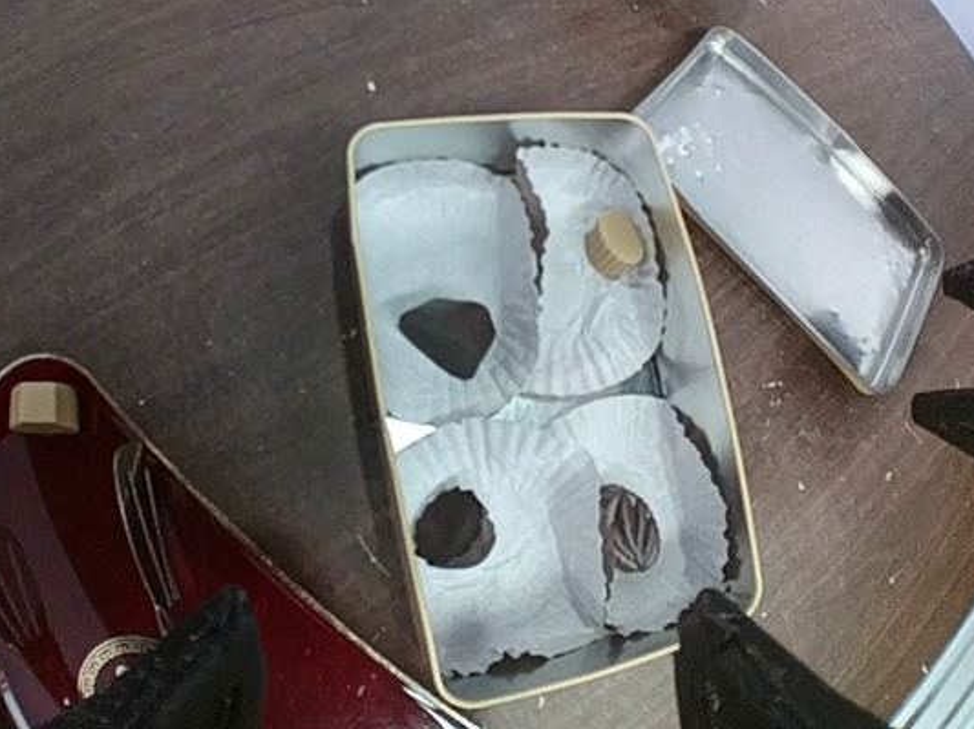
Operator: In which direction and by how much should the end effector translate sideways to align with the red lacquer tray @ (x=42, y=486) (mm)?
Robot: left: 160 mm
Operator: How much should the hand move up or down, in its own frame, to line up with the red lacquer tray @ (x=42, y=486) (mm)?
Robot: down: 52 mm
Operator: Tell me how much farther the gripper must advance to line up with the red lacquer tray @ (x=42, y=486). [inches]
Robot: about 3.1 in
